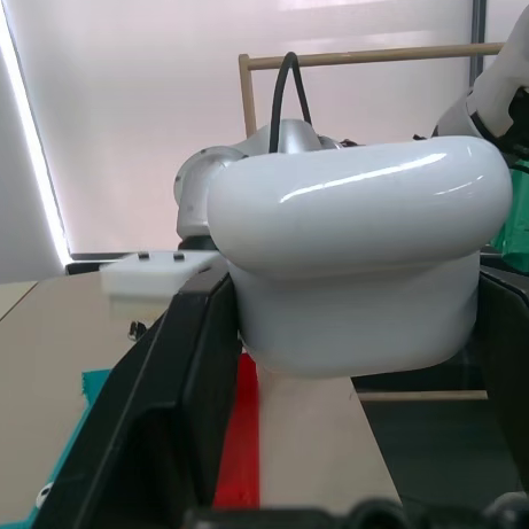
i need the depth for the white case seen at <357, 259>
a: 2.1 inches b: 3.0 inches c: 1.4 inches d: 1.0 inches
b
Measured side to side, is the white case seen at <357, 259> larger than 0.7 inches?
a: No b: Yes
b
